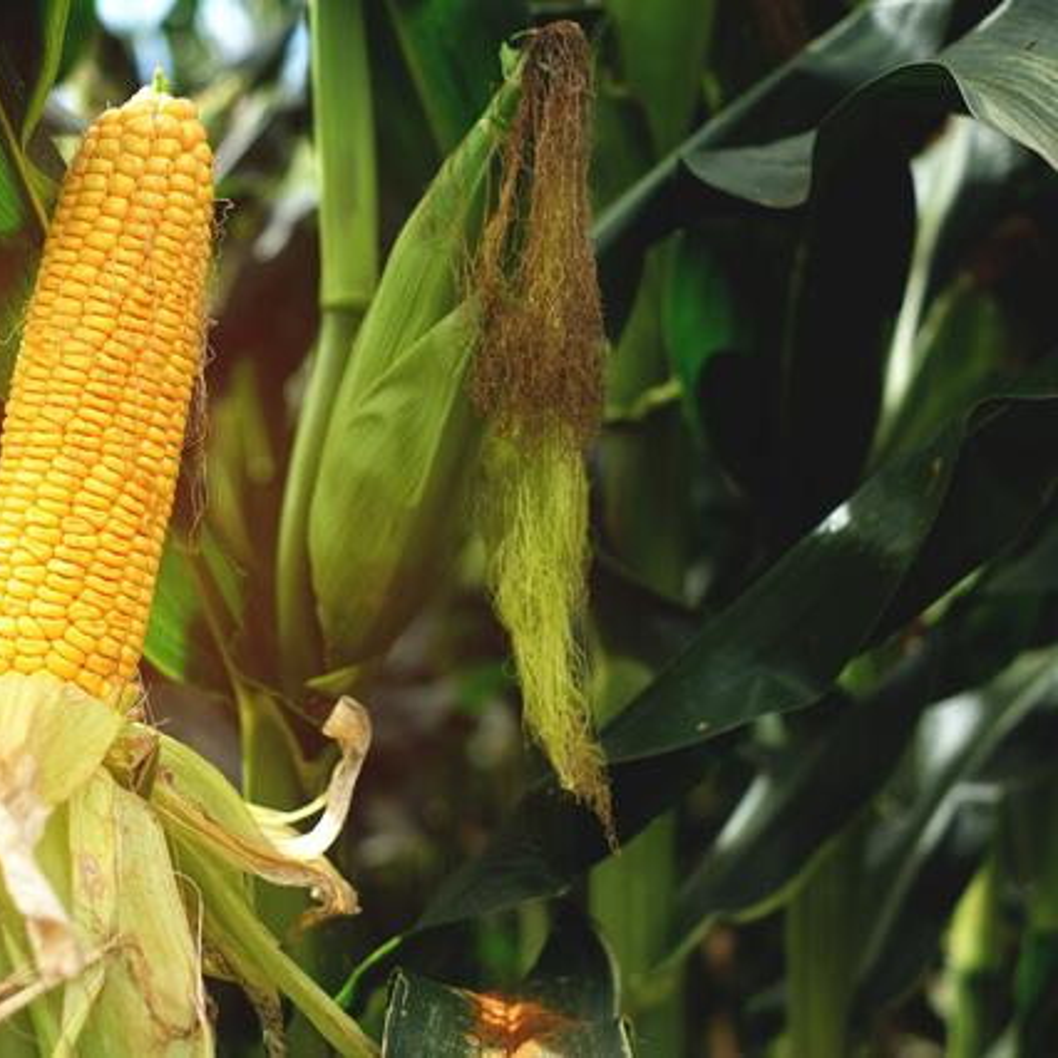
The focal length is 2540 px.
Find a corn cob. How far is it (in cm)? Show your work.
Location: (95, 411)
Endpoints: (40, 669), (160, 93)
Span in pixels = √((160 − 40)² + (669 − 93)²) = 588 px
Physical span ≈ 17.5 cm
Distance = focal length × physical span ÷ span in pixels = 2540 × 17.5 ÷ 588 = 75.6 cm
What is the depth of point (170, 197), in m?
0.770
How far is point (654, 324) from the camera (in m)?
1.107
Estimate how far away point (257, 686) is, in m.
0.928
